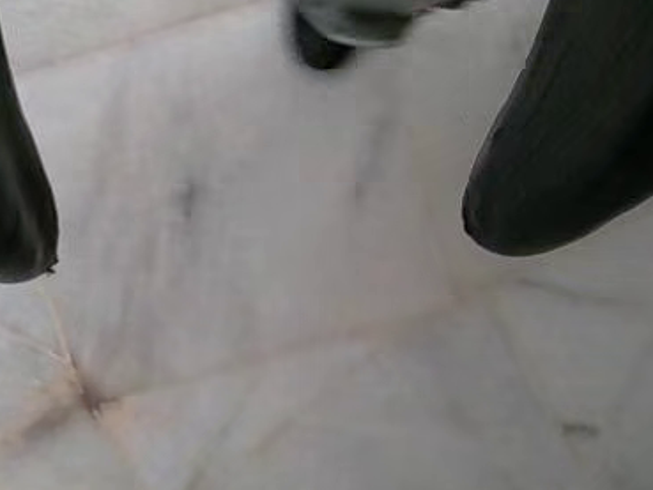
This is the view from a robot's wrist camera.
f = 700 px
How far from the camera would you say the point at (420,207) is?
68.1cm.
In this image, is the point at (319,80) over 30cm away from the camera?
yes
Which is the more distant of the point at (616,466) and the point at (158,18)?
The point at (616,466) is the farther one.
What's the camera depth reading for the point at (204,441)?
67.2cm from the camera.
